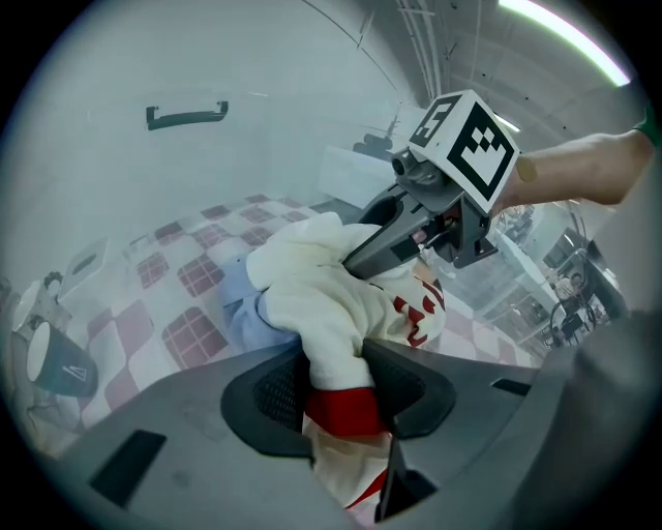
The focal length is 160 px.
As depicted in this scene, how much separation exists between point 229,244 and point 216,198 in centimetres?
19.2

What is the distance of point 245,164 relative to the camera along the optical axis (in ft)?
1.16

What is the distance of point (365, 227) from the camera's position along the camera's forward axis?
149 mm

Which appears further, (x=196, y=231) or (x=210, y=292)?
(x=196, y=231)

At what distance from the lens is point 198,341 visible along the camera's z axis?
0.15 meters

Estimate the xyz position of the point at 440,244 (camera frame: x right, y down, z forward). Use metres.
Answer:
(0.111, -0.021, 0.146)

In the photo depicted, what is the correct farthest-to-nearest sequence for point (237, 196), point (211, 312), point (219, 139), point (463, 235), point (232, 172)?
point (237, 196) → point (232, 172) → point (219, 139) → point (211, 312) → point (463, 235)

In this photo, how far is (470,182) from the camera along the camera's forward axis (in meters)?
0.08

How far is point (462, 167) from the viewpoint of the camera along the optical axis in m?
0.08

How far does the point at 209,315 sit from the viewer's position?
176mm

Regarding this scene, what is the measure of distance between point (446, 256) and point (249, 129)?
49.1 centimetres

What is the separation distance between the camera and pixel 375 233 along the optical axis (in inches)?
5.47

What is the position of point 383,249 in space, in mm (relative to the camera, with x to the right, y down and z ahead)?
(41, -12, 128)

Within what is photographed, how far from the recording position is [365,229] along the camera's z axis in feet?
0.48

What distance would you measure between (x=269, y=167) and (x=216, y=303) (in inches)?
16.79

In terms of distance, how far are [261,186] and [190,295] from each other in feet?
1.29

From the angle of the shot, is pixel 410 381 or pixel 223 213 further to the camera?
pixel 223 213

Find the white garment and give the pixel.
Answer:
(321, 290)
